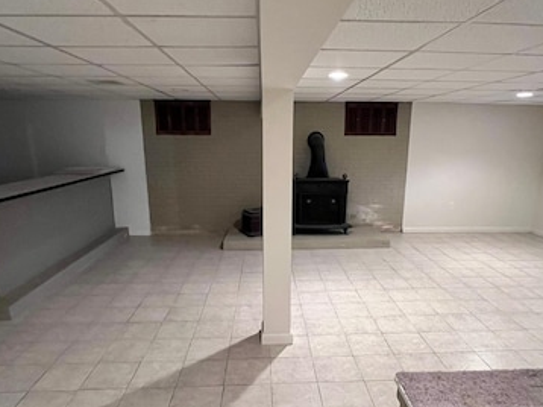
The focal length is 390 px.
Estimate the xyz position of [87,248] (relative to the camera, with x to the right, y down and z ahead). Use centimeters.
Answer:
(-256, 66, 549)

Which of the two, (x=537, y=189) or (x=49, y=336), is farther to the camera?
(x=537, y=189)

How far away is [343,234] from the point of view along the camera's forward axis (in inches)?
245

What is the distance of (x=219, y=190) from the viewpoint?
21.9 feet

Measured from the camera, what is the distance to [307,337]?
10.8 ft

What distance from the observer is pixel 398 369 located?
9.16 feet

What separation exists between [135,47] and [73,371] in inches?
91.6

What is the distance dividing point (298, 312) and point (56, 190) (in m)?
3.23

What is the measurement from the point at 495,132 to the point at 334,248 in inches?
137

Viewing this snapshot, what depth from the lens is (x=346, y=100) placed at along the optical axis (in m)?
6.37

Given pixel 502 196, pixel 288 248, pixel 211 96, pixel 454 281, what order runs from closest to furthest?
pixel 288 248, pixel 454 281, pixel 211 96, pixel 502 196

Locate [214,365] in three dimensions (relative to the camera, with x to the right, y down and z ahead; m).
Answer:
(-0.43, 1.25, 2.91)

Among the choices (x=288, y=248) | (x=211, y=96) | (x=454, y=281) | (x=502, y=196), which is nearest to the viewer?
(x=288, y=248)

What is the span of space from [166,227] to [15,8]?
16.8 feet

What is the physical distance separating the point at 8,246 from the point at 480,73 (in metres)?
4.65

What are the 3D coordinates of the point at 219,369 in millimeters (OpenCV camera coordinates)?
(-389, 1264, 2849)

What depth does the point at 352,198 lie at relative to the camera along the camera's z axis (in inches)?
268

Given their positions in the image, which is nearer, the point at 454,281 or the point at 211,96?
the point at 454,281

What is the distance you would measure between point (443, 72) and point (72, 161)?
18.6 feet

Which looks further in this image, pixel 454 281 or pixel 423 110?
pixel 423 110

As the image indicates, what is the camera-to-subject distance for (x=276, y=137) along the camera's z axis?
9.58 ft

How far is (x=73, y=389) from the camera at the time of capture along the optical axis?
2.64 meters

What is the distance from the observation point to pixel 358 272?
495 cm
